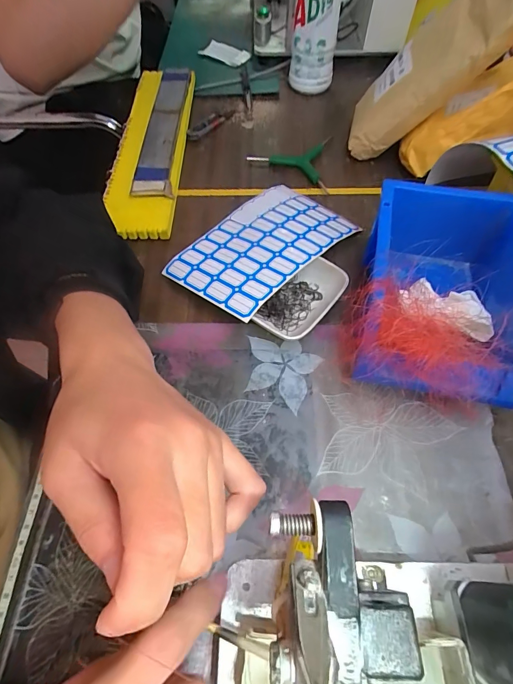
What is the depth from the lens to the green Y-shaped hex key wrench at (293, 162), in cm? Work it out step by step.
Edge pixels: (246, 157), (327, 192)
Actual size parallel to the image plane ~ 11.3 cm
Size in pixels = sqrt((327 - 246)**2 + (192 - 157)**2) = 88 px
Focal length ~ 370 px
Depth = focal length * actual size / size in pixels = 370 * 11.3 / 88 = 47.5 cm
